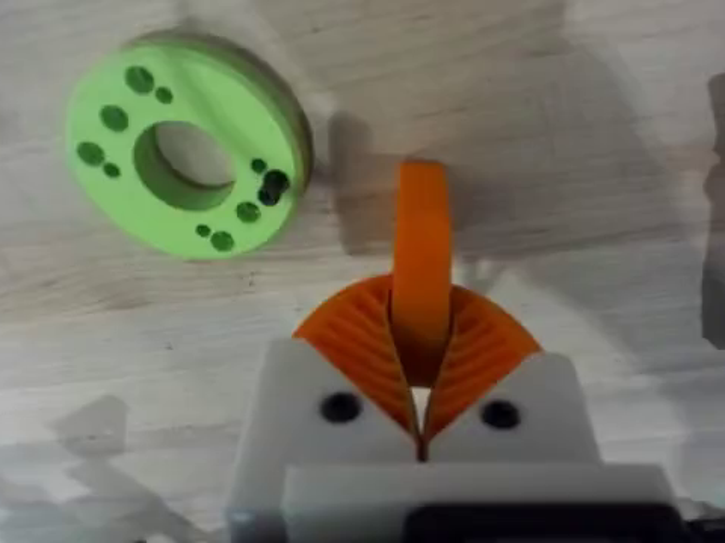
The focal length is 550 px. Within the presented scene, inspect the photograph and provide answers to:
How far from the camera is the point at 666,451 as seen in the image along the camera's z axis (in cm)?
33.1

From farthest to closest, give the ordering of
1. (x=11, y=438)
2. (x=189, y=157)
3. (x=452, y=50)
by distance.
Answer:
(x=11, y=438), (x=189, y=157), (x=452, y=50)

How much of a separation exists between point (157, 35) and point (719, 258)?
257 millimetres

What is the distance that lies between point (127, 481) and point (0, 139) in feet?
0.791

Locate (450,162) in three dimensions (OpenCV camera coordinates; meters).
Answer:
(0.037, -0.046, 0.229)

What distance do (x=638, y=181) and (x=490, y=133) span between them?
0.069 m

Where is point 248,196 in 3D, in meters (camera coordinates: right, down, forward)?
(-0.044, -0.030, 0.221)

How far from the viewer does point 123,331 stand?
29.9 cm

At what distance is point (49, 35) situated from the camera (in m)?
0.210

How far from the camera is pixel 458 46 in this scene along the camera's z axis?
0.200 m

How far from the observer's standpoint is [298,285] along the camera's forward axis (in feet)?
0.896

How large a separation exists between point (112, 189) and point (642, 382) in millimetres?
280

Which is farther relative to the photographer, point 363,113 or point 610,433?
point 610,433

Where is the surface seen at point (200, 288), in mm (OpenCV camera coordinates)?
(-79, 8, 278)

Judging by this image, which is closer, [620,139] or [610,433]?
[620,139]

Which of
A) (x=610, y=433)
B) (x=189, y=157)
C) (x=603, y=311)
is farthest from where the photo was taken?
(x=610, y=433)

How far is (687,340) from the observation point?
27.7 centimetres

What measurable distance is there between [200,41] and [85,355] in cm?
19.1

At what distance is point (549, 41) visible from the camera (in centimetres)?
19.7

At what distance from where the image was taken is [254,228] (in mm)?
230

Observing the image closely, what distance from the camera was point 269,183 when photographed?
0.210 m

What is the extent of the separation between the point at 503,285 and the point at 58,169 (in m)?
0.204

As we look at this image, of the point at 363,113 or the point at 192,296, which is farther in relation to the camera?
the point at 192,296
